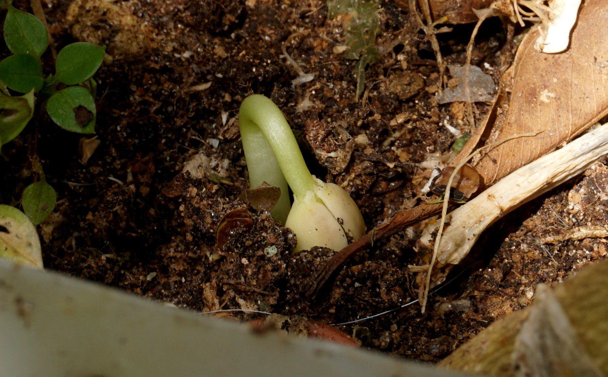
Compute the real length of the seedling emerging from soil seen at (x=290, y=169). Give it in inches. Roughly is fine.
1

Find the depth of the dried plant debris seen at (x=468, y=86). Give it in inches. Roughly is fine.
4

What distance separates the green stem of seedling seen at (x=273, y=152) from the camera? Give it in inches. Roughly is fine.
3

